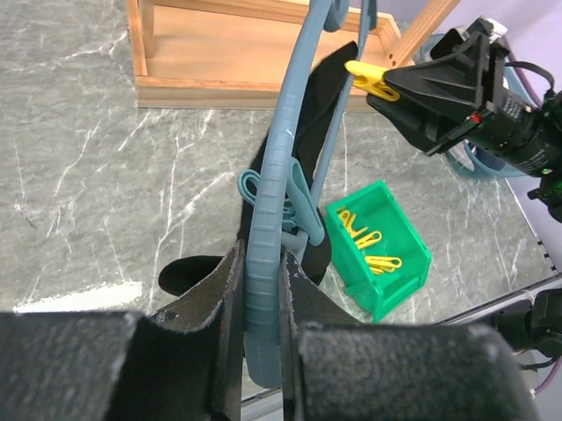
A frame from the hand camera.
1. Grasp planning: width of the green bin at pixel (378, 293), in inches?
5.2 inches wide.
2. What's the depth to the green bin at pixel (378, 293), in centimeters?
Its depth is about 46.2 centimeters.
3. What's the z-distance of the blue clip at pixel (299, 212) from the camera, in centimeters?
17.5 centimeters from the camera.
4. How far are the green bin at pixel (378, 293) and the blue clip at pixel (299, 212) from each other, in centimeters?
It's about 33.1 centimeters.
